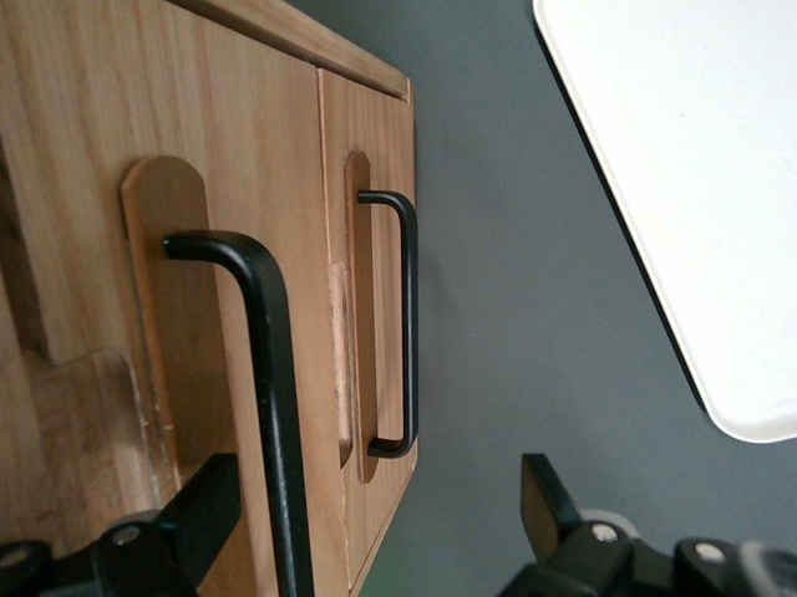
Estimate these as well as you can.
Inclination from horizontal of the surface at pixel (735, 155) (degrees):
0
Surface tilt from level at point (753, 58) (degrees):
0
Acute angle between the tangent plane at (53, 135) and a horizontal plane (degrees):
89
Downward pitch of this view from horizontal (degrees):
66
